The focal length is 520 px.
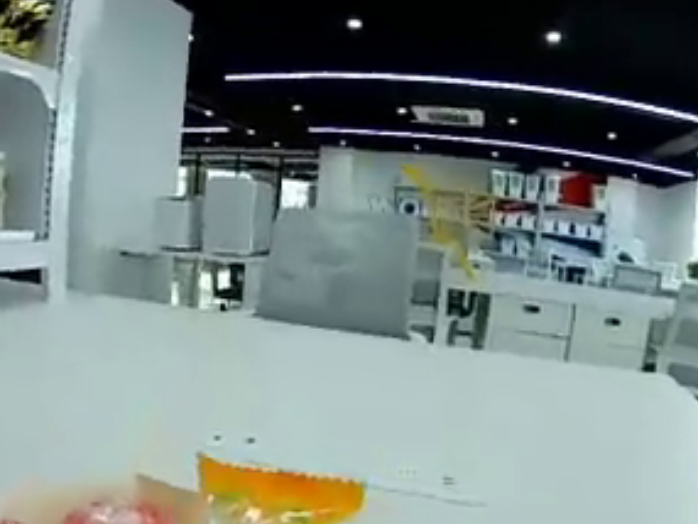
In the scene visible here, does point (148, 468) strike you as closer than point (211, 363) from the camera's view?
Yes

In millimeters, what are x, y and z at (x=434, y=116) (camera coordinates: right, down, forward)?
(1067, -1714, 5947)

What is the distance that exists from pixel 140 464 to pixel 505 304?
6.727 ft

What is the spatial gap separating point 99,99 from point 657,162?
613.8cm

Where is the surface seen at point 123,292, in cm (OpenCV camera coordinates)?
(-132.5, 17.4, 284.8)

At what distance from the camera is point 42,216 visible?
0.98 m

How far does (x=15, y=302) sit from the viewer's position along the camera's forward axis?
98.1 centimetres

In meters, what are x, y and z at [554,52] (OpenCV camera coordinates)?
(1.974, -1.898, 4.231)

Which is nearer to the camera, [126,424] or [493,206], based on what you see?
[126,424]

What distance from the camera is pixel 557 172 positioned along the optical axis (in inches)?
237.47

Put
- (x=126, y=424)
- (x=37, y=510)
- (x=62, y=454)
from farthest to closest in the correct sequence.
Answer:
(x=126, y=424), (x=62, y=454), (x=37, y=510)

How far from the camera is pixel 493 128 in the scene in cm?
601.6

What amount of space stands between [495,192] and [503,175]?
0.23 m

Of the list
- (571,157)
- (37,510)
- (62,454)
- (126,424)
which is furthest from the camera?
(571,157)

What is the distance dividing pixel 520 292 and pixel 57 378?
2079mm

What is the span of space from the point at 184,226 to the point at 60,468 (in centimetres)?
235.1

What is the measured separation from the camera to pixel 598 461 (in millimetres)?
516

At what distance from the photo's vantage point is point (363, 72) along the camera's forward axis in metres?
5.10

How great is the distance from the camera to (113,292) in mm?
2767

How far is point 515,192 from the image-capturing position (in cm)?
606.9

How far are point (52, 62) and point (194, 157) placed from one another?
4.38 m

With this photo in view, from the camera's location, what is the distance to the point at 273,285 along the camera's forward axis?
1.56m
